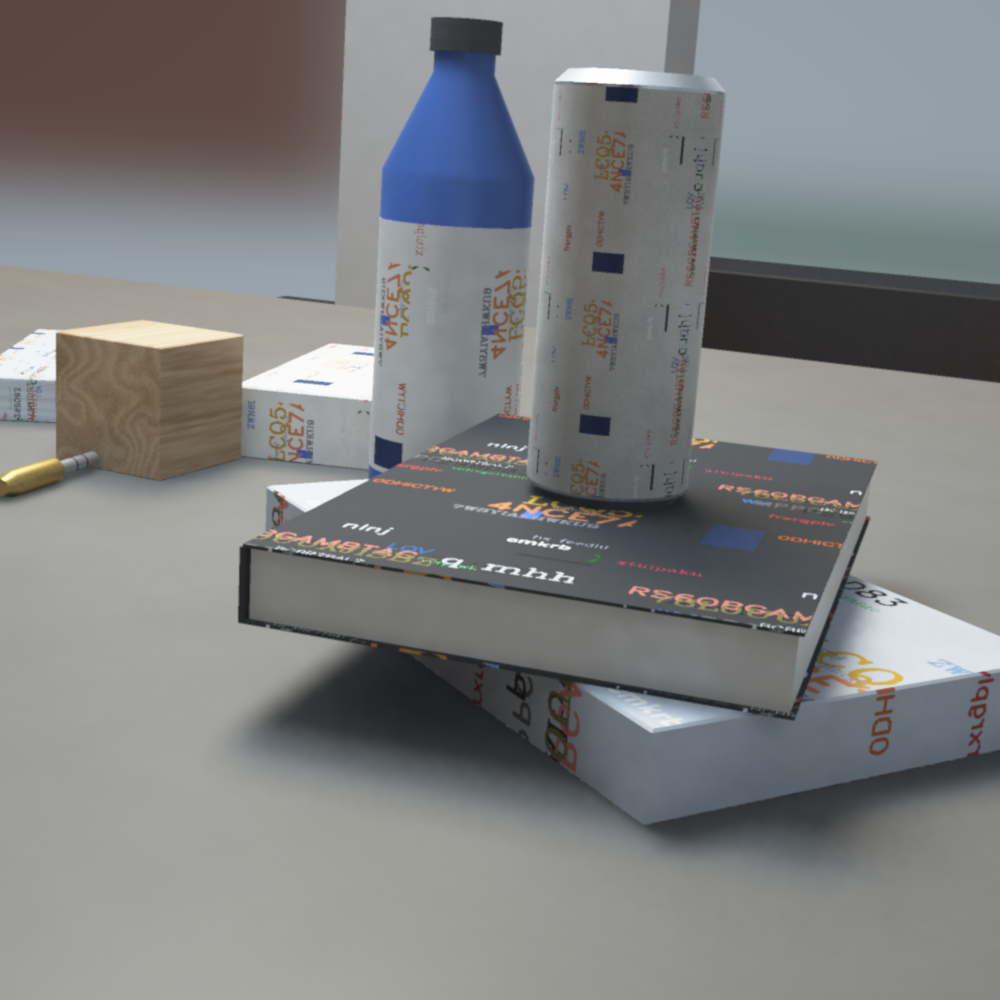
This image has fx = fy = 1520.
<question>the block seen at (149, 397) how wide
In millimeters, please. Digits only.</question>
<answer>84</answer>
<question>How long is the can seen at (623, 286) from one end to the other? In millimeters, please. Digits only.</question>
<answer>133</answer>
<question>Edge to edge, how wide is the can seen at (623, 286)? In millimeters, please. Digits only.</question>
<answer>51</answer>
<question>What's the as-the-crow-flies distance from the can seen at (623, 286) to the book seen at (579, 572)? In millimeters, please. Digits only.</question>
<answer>98</answer>
